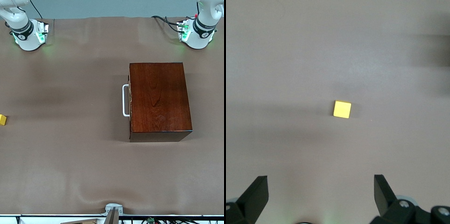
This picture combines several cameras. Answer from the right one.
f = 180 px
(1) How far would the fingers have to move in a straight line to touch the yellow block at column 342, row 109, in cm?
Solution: About 42.4 cm.
